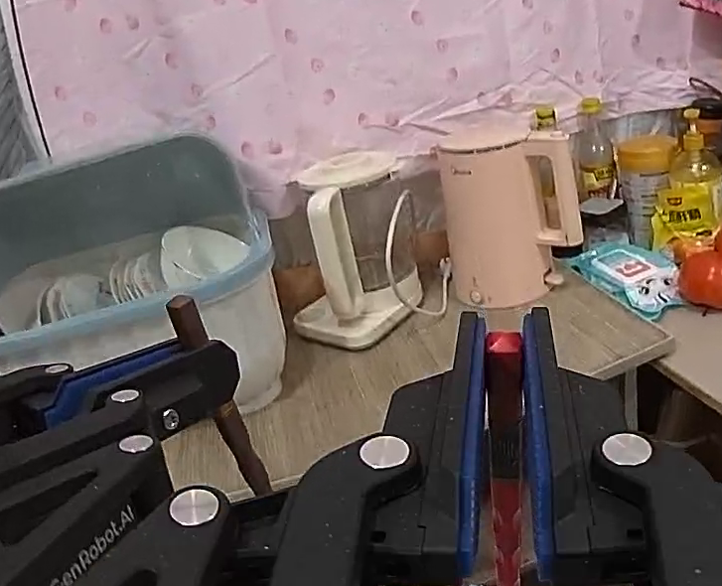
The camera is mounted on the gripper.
distance camera to point (x=650, y=145): 86.0 centimetres
lens-to-point (x=564, y=390) distance: 9.4 centimetres
point (x=513, y=66) camera distance: 89.8 centimetres
point (x=418, y=405) depth: 9.7 centimetres
deeper of point (x=663, y=331) and point (x=638, y=67): Point (x=638, y=67)
point (x=555, y=143) depth: 72.4 centimetres
range point (x=418, y=405) to point (x=513, y=66): 91.2 centimetres
point (x=638, y=67) ↔ point (x=663, y=331) distance: 55.2 centimetres
